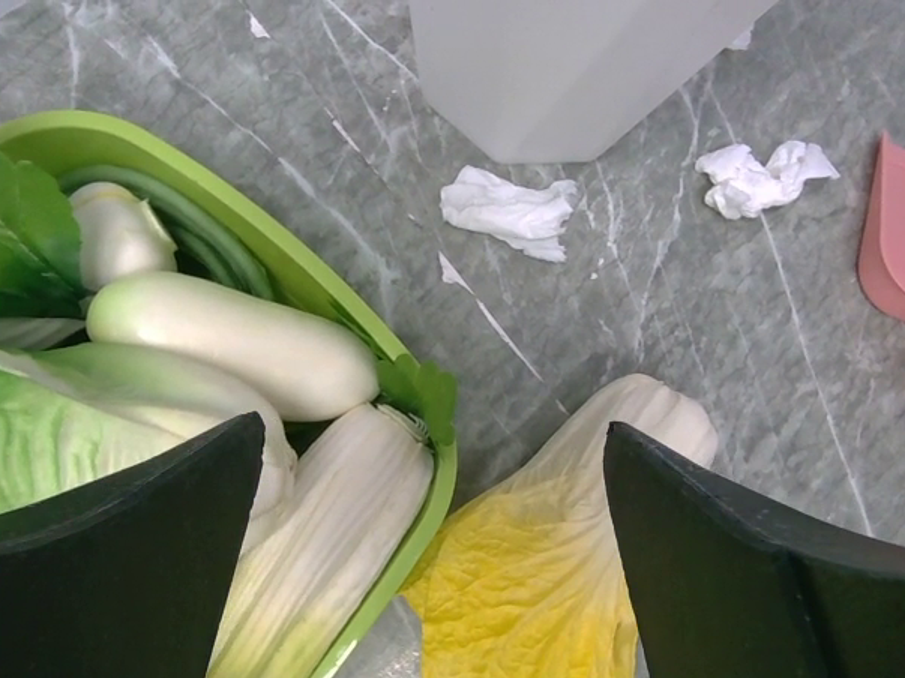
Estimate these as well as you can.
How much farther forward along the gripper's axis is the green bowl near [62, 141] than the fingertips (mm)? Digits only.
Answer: 171
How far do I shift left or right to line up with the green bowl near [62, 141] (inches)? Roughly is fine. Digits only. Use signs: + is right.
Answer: -7
